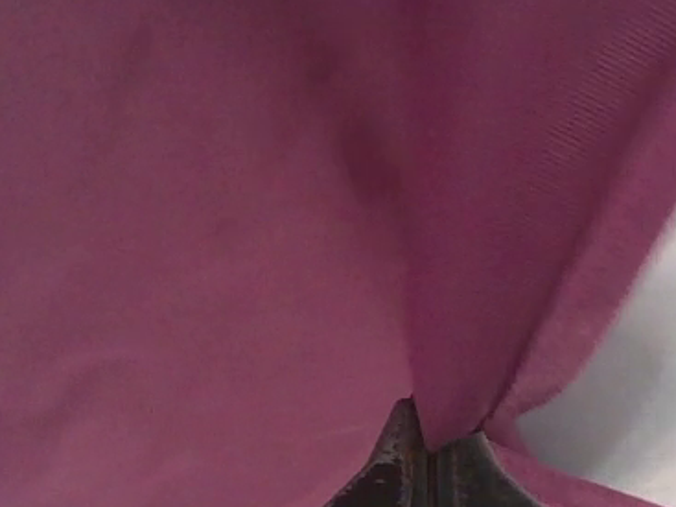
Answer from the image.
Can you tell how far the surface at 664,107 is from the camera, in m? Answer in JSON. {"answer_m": 0.138}
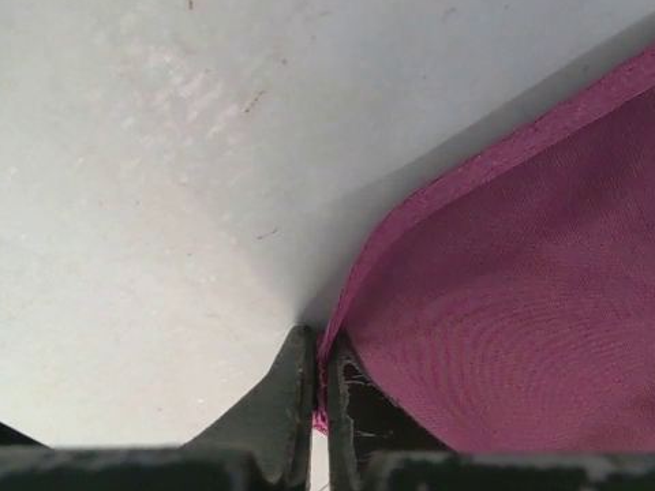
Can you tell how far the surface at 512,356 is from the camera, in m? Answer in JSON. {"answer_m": 0.151}
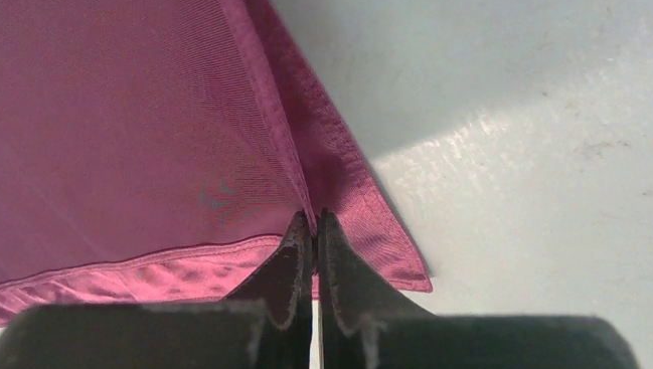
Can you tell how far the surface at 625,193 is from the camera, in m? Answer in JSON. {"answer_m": 0.125}
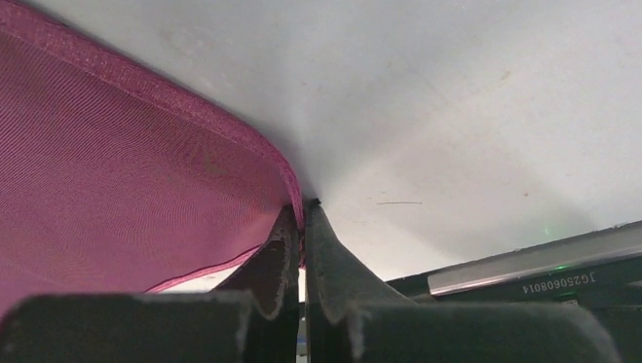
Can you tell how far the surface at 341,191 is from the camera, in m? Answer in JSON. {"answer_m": 0.137}
